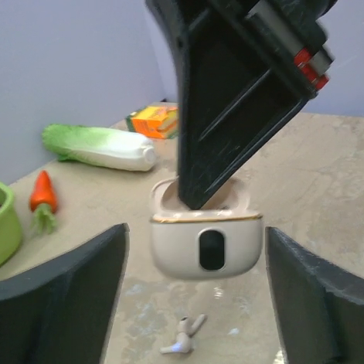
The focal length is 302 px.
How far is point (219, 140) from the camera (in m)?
0.15
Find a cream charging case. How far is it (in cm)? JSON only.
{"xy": [172, 251], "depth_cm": 12.9}
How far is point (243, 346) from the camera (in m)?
0.28
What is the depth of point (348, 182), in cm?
45.5
